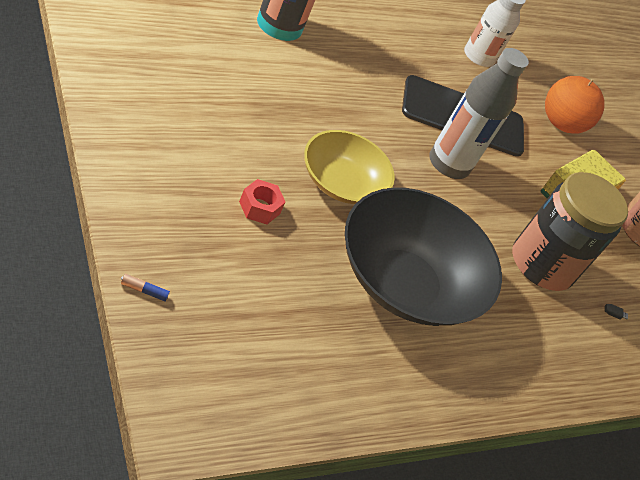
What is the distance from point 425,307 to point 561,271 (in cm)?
16.2

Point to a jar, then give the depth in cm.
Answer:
(570,231), 98.1 cm

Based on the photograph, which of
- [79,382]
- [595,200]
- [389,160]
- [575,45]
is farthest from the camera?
[79,382]

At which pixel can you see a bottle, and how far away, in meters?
(494, 32), 1.237 meters

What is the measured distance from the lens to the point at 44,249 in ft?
5.395

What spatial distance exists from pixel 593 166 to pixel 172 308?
0.561 metres

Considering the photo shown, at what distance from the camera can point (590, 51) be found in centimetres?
139.1

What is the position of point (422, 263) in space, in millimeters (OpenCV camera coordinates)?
(108, 25, 1009)

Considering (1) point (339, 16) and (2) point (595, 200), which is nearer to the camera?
(2) point (595, 200)

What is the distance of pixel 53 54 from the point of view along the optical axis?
1039 millimetres

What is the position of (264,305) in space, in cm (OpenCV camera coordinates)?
(-5.3, 6.2, 91.2)

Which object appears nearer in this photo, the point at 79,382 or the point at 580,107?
the point at 580,107

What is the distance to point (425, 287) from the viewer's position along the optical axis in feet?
3.244

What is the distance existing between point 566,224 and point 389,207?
182 millimetres

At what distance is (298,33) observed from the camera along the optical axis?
1.176 meters

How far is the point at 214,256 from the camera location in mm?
929

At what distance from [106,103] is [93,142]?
0.060 meters

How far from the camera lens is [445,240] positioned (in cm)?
101.9

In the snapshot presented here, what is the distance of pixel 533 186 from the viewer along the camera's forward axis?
1155mm
